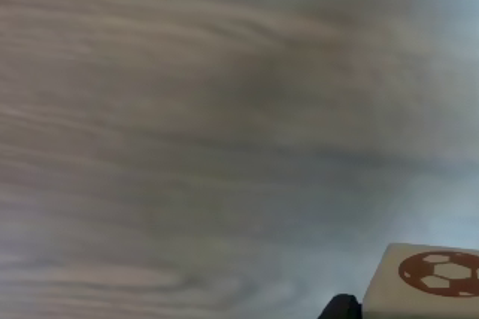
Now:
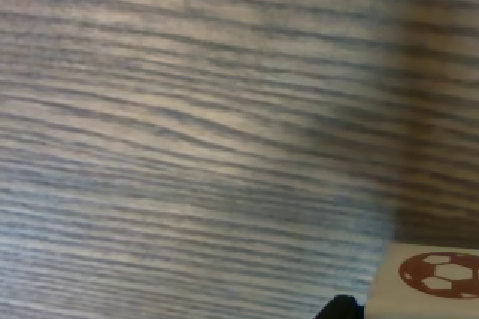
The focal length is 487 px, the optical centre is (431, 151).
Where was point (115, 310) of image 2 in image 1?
[276, 214]
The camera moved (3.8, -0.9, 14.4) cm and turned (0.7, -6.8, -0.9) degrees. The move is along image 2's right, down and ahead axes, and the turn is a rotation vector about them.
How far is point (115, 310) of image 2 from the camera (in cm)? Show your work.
Same point in image 1: (276, 214)
Lens distortion: small
Corrected for the turn = (276, 214) rotated by (-0.7, 6.8, 0.9) degrees = (336, 216)
Parallax in x = 336 - 115 = 221 px
Pixels from centre = 336 - 431 = -95 px
Depth = (focal length * move right - pixels from centre * move ahead) / parallax = (487 * 3.8 - (-95) * 14.4) / 221 = (1850.6 - (-1368)) / 221 = 3218.6 / 221 = 14.6 cm
